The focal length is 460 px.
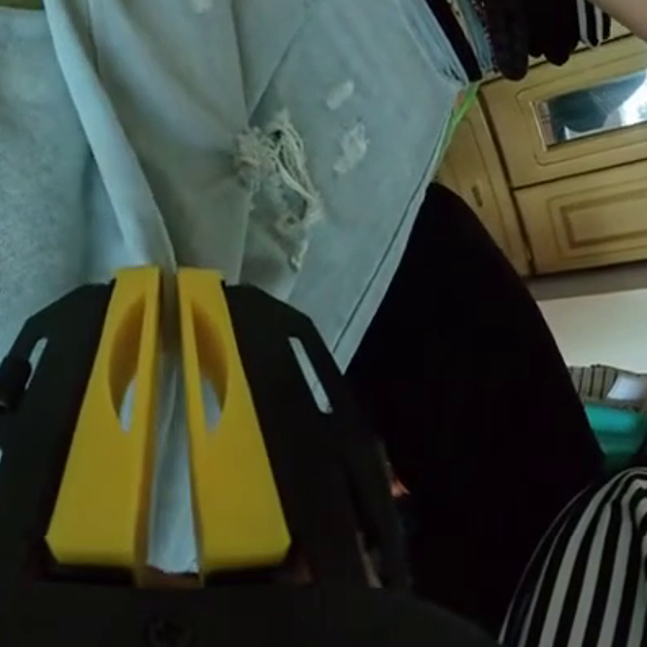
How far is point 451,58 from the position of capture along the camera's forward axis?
766 millimetres

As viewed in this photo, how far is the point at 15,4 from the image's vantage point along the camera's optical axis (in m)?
0.20

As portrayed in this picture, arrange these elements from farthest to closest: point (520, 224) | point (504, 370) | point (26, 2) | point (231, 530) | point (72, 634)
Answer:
1. point (520, 224)
2. point (504, 370)
3. point (26, 2)
4. point (231, 530)
5. point (72, 634)

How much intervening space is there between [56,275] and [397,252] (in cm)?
40.0

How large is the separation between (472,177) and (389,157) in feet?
5.05

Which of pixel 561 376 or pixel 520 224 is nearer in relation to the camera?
pixel 561 376

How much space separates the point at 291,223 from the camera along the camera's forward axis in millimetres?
375

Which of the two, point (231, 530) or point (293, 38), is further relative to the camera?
point (293, 38)

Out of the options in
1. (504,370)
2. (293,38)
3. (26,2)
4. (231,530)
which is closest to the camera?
(231,530)

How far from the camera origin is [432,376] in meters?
0.56

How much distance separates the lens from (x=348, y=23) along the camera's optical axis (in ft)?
1.61

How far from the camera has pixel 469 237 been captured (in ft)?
2.03

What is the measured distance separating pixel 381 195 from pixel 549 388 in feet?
1.02

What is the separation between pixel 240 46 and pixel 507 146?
5.761ft

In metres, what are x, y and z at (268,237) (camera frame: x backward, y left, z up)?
(-0.353, 0.041, 0.066)

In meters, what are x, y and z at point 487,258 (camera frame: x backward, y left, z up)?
(-0.614, -0.223, 0.081)

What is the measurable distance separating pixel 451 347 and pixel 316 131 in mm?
305

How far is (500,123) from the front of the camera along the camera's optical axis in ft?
5.67

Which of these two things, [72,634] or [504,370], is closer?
[72,634]

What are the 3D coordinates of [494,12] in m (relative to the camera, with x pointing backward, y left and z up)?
(-0.708, -0.346, 0.529)

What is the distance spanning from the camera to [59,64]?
202 millimetres

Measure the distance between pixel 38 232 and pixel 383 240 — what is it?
1.247 ft

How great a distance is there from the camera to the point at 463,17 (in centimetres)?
72.5
